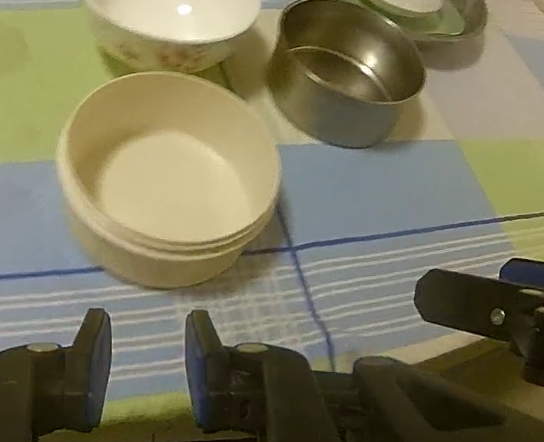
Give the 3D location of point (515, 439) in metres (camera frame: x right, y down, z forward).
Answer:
(0.036, 0.031, 0.073)

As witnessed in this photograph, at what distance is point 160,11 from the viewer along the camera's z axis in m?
0.390

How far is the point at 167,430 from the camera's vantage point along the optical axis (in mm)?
278

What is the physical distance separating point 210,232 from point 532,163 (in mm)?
306

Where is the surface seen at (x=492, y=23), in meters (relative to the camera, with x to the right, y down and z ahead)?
(0.256, -0.212, 0.585)

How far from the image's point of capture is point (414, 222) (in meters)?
0.388

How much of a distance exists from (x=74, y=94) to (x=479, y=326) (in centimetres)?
29.0

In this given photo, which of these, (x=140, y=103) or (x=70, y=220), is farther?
(x=140, y=103)

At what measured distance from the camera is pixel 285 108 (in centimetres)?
39.7

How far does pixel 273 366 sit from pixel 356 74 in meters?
0.382

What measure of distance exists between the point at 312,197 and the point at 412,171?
0.091 metres

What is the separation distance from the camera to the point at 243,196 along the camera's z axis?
13.61 inches

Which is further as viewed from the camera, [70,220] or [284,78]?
[284,78]

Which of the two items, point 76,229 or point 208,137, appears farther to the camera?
point 208,137

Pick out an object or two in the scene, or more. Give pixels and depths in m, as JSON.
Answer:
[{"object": "cream bowl", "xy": [168, 188], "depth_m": 0.338}, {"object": "white bowl", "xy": [167, 0], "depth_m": 0.392}, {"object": "steel bowl", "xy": [347, 71], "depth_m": 0.450}]

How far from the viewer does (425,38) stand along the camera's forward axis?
46.2cm

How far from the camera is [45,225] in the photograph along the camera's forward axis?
0.301 metres

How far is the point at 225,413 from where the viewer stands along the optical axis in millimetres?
102
